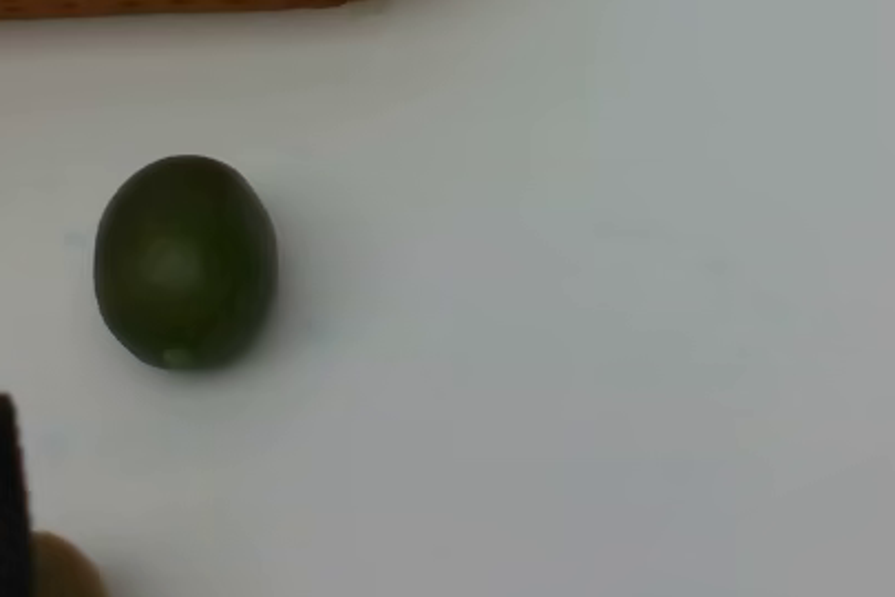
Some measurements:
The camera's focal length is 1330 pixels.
Input: How wide is the green avocado, for grasping purposes?
Output: The green avocado measures 5.7 centimeters across.
